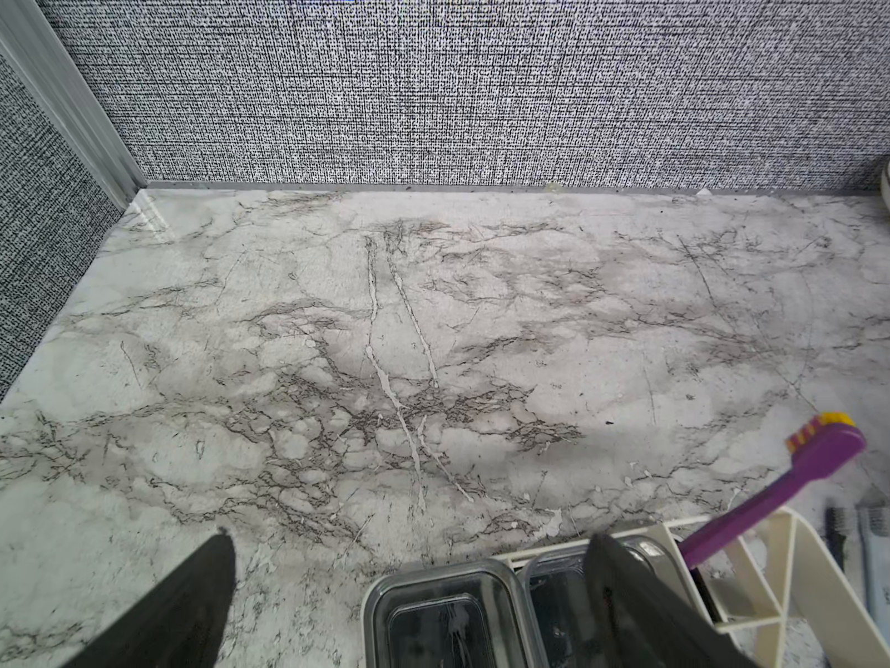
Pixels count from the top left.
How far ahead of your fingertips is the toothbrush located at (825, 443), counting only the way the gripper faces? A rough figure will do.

51 millimetres.

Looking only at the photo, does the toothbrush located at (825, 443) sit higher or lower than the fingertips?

Higher.

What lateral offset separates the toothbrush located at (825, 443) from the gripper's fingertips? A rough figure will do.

167 millimetres right.

